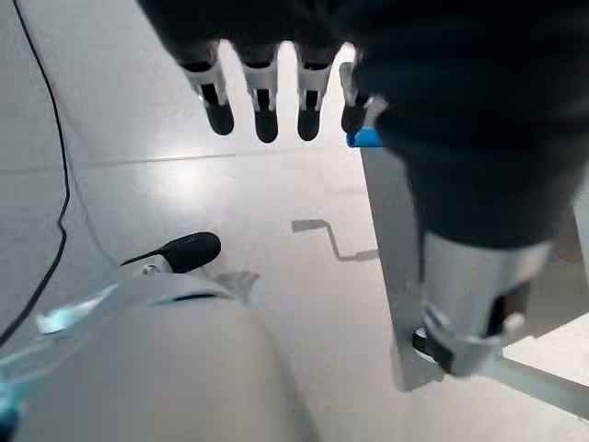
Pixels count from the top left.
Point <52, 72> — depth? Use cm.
56.7 centimetres.
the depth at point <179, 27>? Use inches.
2.9 inches.
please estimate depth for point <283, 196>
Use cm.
63.5 centimetres.
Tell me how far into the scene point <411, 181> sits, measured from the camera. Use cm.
8.7 centimetres.
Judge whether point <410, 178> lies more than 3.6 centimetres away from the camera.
Yes.
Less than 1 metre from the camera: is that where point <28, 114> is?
Yes.
